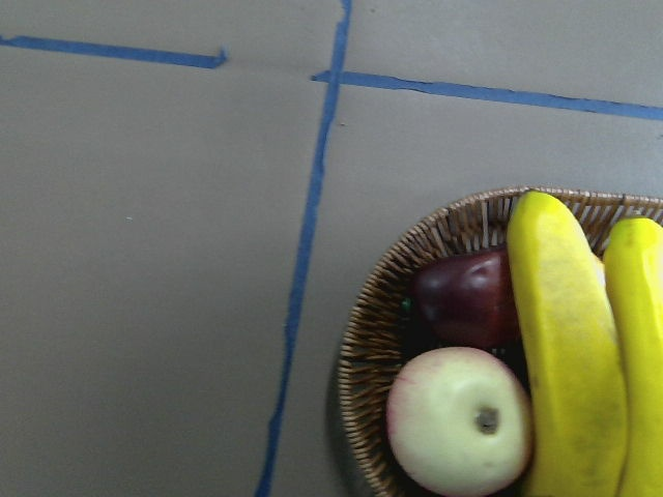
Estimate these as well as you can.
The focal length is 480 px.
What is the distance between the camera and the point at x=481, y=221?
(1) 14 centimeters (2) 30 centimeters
2
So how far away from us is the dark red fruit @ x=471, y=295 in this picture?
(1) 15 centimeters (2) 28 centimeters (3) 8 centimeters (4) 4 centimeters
2
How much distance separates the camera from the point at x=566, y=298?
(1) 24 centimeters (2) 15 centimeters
1
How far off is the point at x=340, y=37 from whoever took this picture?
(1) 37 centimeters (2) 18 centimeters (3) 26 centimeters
1
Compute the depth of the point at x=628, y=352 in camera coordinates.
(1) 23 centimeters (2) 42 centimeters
1
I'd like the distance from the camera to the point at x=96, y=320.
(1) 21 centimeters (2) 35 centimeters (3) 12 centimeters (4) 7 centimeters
2
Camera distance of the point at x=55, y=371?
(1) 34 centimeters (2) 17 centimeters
1
